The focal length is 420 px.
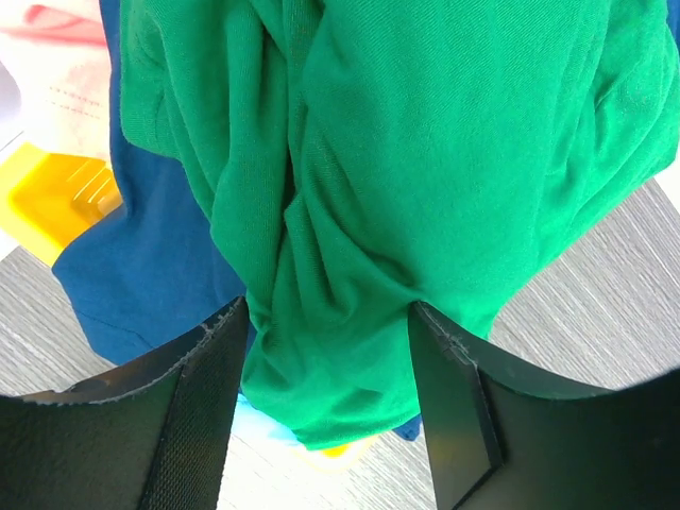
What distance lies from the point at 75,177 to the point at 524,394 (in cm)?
23.6

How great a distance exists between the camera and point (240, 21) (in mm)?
116

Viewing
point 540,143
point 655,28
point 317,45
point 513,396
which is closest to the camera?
point 513,396

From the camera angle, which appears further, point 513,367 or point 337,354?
point 337,354

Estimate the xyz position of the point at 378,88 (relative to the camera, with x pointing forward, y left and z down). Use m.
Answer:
(0.108, -0.010, -0.044)

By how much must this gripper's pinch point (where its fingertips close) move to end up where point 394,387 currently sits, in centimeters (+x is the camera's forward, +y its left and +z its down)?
(1.4, -2.4, 3.3)

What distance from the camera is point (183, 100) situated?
4.91 inches

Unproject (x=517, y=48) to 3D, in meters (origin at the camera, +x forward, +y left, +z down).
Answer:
(0.116, -0.050, -0.059)

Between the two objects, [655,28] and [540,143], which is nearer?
[540,143]

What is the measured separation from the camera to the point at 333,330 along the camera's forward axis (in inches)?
5.78

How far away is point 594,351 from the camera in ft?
1.167

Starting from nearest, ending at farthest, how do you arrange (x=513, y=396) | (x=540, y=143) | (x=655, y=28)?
(x=513, y=396), (x=540, y=143), (x=655, y=28)

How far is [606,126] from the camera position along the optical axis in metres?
0.181

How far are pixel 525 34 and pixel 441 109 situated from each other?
0.106ft

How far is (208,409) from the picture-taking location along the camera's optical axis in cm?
9.9

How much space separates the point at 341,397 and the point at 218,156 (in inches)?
4.07

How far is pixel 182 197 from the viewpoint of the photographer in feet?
0.587

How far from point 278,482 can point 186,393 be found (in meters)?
0.262

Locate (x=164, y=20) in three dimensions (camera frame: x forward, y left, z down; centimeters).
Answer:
(11.5, 4.9, -6.6)

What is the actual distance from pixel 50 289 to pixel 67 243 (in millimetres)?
80

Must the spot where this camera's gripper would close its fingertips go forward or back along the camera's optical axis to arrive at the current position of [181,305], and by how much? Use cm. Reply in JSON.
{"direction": "forward", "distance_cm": 5.2}

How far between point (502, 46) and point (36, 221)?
221 millimetres

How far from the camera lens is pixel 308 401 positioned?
165 mm

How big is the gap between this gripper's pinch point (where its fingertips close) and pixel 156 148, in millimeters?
87

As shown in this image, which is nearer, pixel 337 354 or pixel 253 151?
pixel 253 151

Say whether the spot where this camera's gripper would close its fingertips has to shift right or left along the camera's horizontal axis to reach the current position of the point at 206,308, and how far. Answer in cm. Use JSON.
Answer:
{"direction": "left", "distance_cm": 6.0}

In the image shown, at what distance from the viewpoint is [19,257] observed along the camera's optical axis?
0.858 ft
